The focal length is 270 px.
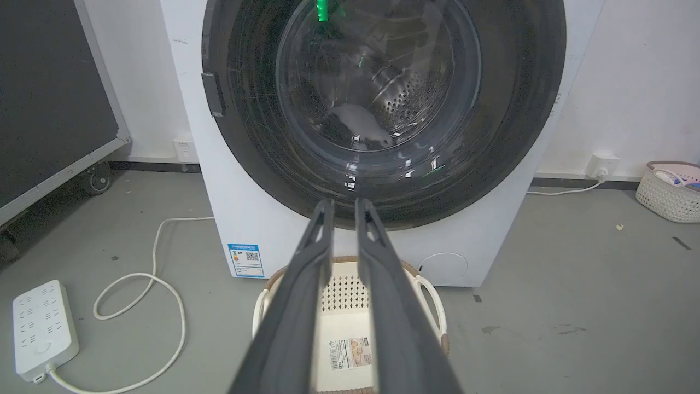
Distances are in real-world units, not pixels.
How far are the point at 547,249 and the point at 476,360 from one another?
0.47 metres

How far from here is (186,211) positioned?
906mm

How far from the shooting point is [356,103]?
18.19 inches

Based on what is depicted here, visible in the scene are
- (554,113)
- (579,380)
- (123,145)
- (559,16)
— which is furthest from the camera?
(123,145)

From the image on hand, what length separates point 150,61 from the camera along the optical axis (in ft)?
2.98

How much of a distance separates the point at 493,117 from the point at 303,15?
12.07 inches

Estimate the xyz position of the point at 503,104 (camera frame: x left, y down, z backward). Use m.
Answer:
(-0.219, -0.123, -0.370)

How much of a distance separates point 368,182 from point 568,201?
0.99m

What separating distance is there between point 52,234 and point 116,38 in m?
0.68

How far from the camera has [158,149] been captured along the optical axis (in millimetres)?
1086

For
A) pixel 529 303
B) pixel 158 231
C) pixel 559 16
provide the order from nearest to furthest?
pixel 559 16, pixel 529 303, pixel 158 231

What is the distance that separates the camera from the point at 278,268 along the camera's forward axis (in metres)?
0.62

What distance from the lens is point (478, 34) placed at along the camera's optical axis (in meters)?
0.36

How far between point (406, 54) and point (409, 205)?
0.806ft

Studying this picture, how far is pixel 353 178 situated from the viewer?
480 mm

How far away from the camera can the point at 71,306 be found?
597 mm

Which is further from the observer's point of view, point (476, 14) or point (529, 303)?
point (529, 303)

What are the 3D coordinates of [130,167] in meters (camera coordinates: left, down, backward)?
(0.945, -0.102, -1.127)

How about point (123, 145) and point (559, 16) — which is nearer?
point (559, 16)

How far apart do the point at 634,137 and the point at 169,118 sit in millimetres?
1824

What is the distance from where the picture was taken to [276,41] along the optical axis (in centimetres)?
37.8

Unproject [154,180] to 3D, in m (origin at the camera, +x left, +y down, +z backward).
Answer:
(0.797, -0.045, -1.076)

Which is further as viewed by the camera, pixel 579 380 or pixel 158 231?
pixel 158 231
